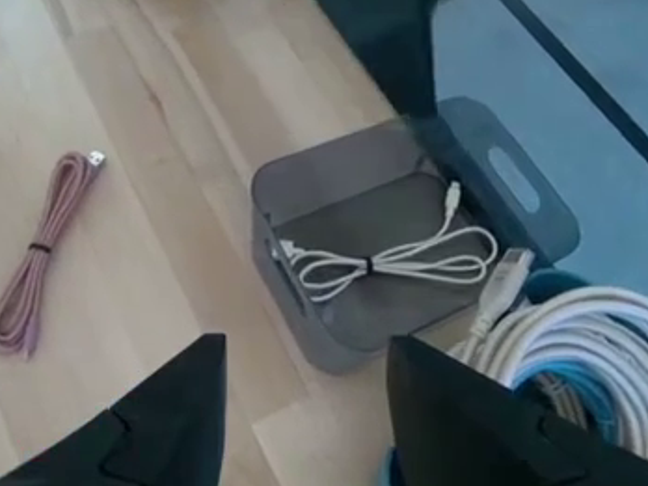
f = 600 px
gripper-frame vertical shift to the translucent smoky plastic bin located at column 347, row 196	Down by 0.07 m.
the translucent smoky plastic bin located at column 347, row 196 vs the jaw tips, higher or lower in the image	Higher.
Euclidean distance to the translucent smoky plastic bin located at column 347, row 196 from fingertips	0.38 m.
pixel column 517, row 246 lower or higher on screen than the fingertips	Higher.
